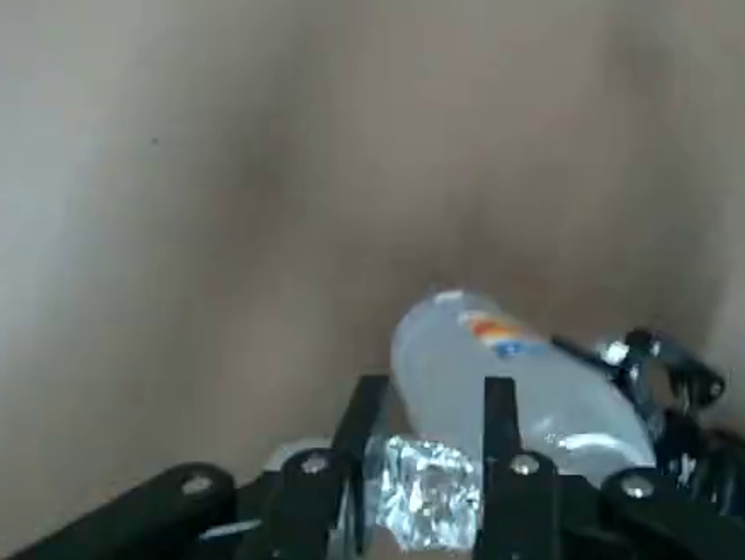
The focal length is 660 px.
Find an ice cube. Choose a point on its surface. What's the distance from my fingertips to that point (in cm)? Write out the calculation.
Where the fingertips would meet: pixel (439, 412), depth ≈ 15.6 cm
Ice cube: pixel (424, 492), depth ≈ 14.7 cm
Ahead = object depth - fingertip depth = 14.7 - 15.6 = -0.9 cm
Right of the fingertips ≈ -0.3 cm
Down from the fingertips ≈ 1.5 cm
Distance = √(ahead² + right² + down²) = √((-0.9)² + (-0.3)² + 1.5²) = 1.8 cm
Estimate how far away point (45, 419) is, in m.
0.403
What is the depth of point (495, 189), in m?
0.474
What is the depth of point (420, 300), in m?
0.461
